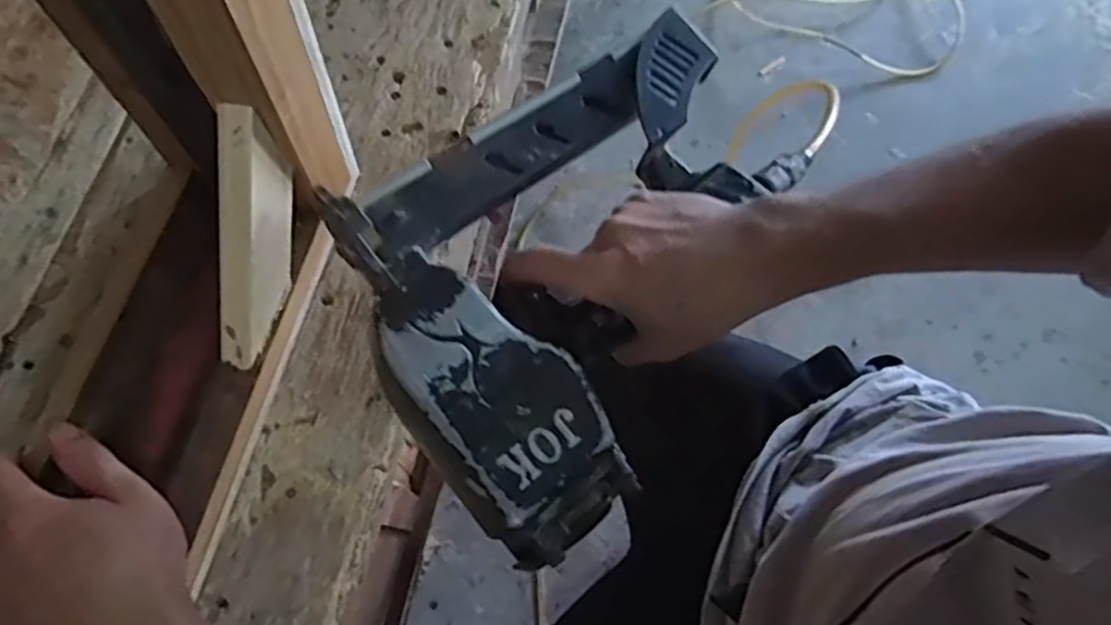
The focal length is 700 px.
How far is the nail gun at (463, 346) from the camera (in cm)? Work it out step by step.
Edge pixels: (381, 379), (820, 145)
Physical span ≈ 27.1 cm
Span in pixels = sqrt((820 - 381)^2 + (379 - 145)^2) = 497 px
Distance from the camera = focal length * physical span / span in pixels = 700 * 27.1 / 497 = 38.2 cm
